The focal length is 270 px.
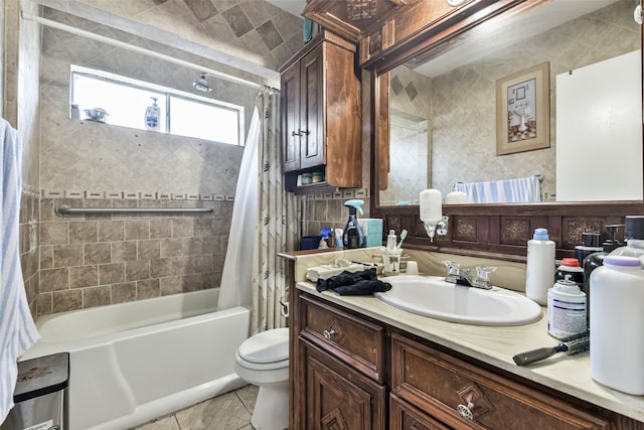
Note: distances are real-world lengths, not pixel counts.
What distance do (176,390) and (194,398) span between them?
0.39 ft

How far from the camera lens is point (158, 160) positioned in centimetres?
229

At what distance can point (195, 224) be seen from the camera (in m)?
2.48

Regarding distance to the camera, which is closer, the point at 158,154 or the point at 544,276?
the point at 544,276

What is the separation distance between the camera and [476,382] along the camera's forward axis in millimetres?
608

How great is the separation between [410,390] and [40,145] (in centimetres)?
259

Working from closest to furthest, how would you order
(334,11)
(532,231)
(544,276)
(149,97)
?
(544,276), (532,231), (334,11), (149,97)

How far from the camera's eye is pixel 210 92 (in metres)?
2.51

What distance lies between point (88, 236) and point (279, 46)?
201 centimetres

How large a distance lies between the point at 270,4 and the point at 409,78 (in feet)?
4.31

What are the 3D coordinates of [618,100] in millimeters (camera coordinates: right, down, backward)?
(949, -367, -875)

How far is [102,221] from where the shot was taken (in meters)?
2.07

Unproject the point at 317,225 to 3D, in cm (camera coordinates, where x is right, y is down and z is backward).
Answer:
(-3, 8, -210)

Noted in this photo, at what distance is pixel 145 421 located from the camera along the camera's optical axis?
1.51m

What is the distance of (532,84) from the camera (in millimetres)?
1041

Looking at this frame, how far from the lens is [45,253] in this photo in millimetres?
1882

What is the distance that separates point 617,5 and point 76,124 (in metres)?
2.92

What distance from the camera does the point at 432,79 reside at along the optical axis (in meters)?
1.36

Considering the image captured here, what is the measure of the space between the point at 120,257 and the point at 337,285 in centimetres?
197

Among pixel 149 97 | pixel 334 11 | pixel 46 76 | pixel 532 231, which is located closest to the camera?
pixel 532 231

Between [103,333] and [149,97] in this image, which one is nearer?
[103,333]

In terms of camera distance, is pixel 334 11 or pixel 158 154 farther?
pixel 158 154

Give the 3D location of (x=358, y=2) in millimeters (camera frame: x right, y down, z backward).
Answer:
(192, -1112, -1432)
